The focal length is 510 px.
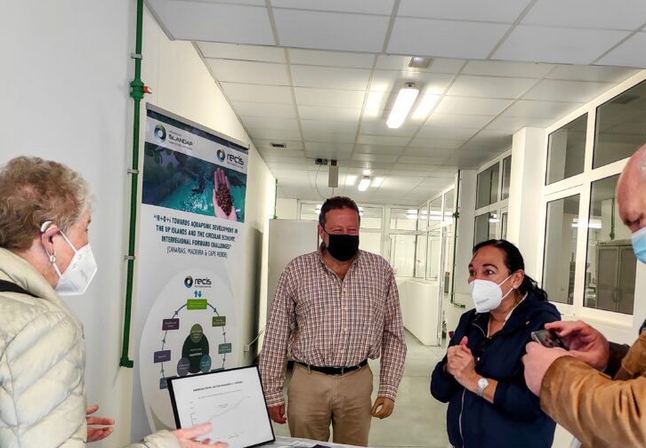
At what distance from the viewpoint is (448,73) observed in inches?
152

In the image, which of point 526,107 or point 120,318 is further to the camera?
point 526,107

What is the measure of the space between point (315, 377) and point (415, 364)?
549 centimetres

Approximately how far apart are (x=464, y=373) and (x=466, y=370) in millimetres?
16

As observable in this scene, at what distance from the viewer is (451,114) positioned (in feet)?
16.0

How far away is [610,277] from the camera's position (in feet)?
12.9

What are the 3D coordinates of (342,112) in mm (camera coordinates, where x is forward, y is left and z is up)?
(5026, -193, 1069)

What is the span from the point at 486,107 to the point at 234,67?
87.6 inches

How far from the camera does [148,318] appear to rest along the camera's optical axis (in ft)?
7.64

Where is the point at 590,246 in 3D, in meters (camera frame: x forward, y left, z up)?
(4.31, -2.33, -0.20)

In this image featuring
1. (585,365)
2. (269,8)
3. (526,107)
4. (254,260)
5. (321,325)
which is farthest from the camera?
(254,260)

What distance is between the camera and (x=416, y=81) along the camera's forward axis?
4.09 meters

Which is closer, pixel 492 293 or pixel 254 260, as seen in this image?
pixel 492 293

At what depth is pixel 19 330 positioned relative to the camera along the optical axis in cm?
85

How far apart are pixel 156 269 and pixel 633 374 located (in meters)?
1.98

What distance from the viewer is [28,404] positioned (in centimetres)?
83

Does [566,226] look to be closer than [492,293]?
No

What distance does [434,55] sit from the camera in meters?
3.29

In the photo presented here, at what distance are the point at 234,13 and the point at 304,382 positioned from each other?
2.01 m

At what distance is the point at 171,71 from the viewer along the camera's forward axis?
10.5ft

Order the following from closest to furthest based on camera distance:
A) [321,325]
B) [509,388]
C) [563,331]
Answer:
[563,331] < [509,388] < [321,325]

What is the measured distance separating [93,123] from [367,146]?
4.49 meters

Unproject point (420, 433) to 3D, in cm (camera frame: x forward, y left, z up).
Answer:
(443, -88, -188)
